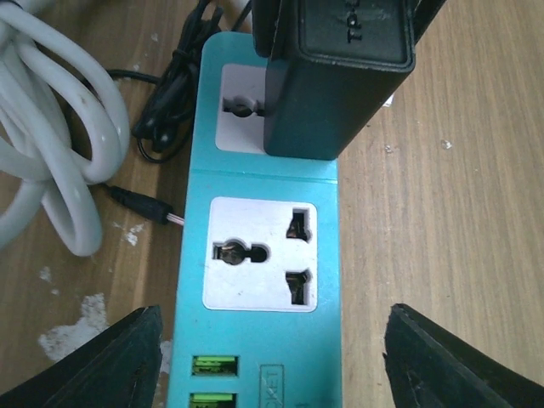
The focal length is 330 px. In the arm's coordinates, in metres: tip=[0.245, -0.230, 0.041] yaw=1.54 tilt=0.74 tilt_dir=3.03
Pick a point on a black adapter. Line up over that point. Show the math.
Black adapter: at (341, 55)
Spot straight below the gripper: (273, 326)
Error right in the picture ≈ 0.010 m
Error up in the picture ≈ 0.053 m
Picture right, in the arm's axes = (cos(yaw), sin(yaw)) = (cos(1.54), sin(1.54)) = (0.031, 1.000)
Picture up, in the arm's axes = (-sin(yaw), cos(yaw)) = (-1.000, 0.031)
Move = error right * picture right + error up * picture up = 0.010 * (0.031, 1.000) + 0.053 * (-1.000, 0.031) = (-0.053, 0.012) m
Goal = tip + move = (0.245, -0.230) + (-0.053, 0.012) = (0.192, -0.218) m
Length of the move = sqrt((-0.053)^2 + 0.012^2) = 0.054 m
Lined up already (within 0.02 m)? 0.054 >= 0.02, so no
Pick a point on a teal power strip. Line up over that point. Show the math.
Teal power strip: at (263, 357)
Spot straight below the gripper: (273, 326)
Error right in the picture ≈ -0.003 m
Error up in the picture ≈ -0.008 m
Picture right, in the arm's axes = (cos(yaw), sin(yaw)) = (cos(1.54), sin(1.54)) = (0.031, 1.000)
Picture up, in the arm's axes = (-sin(yaw), cos(yaw)) = (-1.000, 0.031)
Move = error right * picture right + error up * picture up = -0.003 * (0.031, 1.000) + (-0.008) * (-1.000, 0.031) = (0.008, -0.003) m
Goal = tip + move = (0.245, -0.230) + (0.008, -0.003) = (0.253, -0.233) m
Length of the move = sqrt(0.008^2 + (-0.003)^2) = 0.009 m
Lined up already (within 0.02 m)? 0.009 < 0.02, so yes
